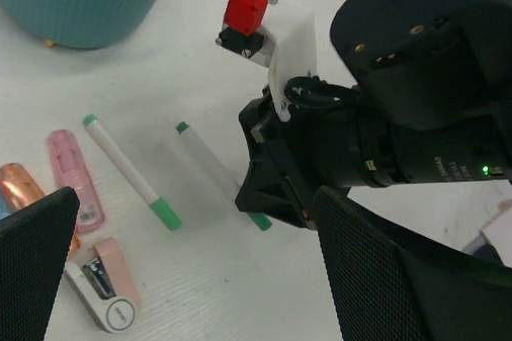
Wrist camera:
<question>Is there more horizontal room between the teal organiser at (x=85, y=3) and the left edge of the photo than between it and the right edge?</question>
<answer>No</answer>
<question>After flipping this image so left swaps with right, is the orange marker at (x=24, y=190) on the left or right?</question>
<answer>Right</answer>
